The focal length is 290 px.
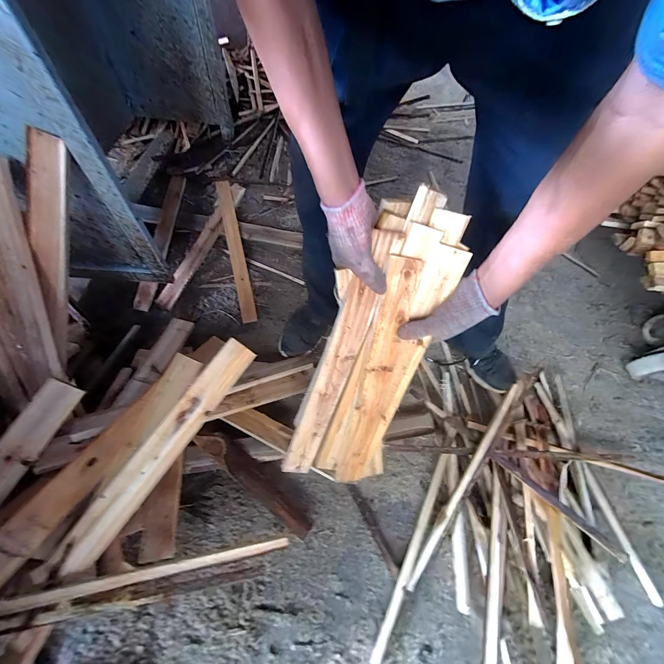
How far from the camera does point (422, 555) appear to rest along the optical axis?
23.62 inches

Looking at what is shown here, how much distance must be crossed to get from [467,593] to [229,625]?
0.47 m

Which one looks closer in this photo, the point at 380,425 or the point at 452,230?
the point at 452,230

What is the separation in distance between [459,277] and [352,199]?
0.20 metres

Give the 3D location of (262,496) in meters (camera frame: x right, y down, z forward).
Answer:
(-0.143, 0.338, 0.600)

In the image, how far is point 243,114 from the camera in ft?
4.09

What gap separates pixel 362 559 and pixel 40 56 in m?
0.94

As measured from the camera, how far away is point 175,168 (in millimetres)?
1079

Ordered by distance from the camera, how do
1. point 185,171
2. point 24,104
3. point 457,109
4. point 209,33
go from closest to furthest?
point 24,104 < point 209,33 < point 185,171 < point 457,109

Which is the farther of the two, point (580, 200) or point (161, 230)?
point (161, 230)

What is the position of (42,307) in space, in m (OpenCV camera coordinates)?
(-0.485, -0.041, 0.488)

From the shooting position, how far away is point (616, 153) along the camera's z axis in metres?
0.26

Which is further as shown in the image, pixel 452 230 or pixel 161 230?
pixel 161 230

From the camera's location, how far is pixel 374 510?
2.171 ft

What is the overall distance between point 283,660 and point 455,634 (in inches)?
12.92

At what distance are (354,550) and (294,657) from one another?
0.625ft

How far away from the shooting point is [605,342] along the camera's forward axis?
0.94 metres

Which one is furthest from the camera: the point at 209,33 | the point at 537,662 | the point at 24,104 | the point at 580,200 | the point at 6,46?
the point at 209,33

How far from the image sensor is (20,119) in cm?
41.5

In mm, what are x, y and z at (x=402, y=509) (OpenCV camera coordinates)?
(159, 404, 663)

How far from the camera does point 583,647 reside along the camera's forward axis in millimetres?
572

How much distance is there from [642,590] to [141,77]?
1.90 metres

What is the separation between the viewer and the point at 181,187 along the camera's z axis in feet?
3.11
